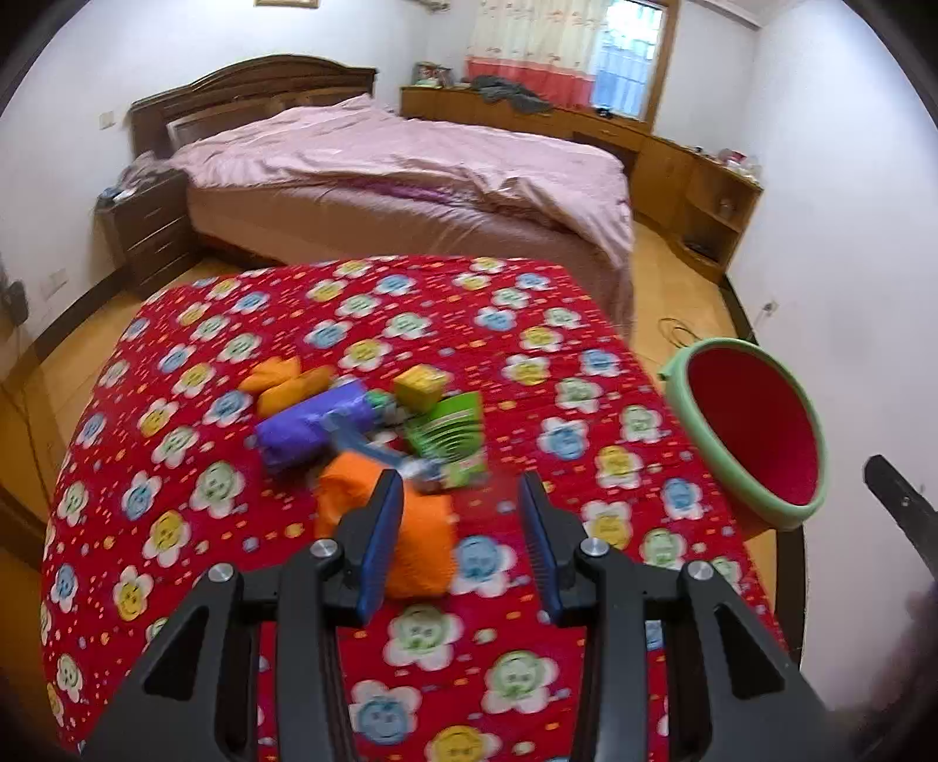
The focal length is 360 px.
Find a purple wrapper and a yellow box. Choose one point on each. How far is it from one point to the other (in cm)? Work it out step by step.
Purple wrapper: at (291, 438), depth ≈ 19.6 cm
Yellow box: at (421, 384), depth ≈ 23.7 cm
Difference across the image ≈ 8.1 cm
Depth difference = 23.7 - 19.6 = 4.1 cm
Distance = √(difference across the image² + depth difference²) = √(8.1² + 4.1²) = 9.1 cm
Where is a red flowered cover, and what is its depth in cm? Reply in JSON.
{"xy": [164, 490], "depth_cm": 18.0}
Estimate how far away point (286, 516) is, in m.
0.19
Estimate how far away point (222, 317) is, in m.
0.31
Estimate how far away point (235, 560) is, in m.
0.16
